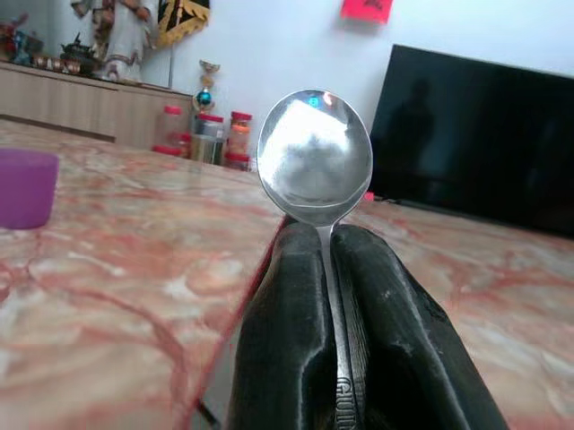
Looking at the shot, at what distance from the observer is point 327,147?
123mm

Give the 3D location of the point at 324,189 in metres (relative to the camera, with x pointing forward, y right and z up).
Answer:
(0.121, 0.013, 0.008)

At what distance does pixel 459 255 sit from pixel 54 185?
61.4 cm

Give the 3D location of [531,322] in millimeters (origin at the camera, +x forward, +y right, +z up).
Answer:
(423, 286, -129)

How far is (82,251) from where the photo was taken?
14.99 inches

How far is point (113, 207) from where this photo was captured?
532mm

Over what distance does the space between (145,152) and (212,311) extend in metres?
0.769

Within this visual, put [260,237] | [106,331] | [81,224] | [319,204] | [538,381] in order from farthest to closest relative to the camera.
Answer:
[260,237] > [81,224] > [538,381] > [106,331] > [319,204]

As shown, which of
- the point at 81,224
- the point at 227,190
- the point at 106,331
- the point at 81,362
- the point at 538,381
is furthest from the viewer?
the point at 227,190

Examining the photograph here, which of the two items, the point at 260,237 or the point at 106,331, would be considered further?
the point at 260,237

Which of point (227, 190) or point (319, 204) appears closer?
point (319, 204)

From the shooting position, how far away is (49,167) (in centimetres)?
39.9

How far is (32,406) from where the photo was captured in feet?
0.650

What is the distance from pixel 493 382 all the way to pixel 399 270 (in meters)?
0.300

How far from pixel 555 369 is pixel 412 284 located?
1.227 feet

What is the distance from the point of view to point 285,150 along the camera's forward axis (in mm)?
123

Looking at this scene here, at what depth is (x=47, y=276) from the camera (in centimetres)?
32.1

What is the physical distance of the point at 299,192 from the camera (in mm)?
122

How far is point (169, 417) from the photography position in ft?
0.676

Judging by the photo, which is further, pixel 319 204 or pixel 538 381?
pixel 538 381

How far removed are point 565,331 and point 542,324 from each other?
0.91 inches

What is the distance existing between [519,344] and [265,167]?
0.378 m

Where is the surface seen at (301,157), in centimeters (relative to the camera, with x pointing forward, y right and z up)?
(12.2, 0.5, 1.9)
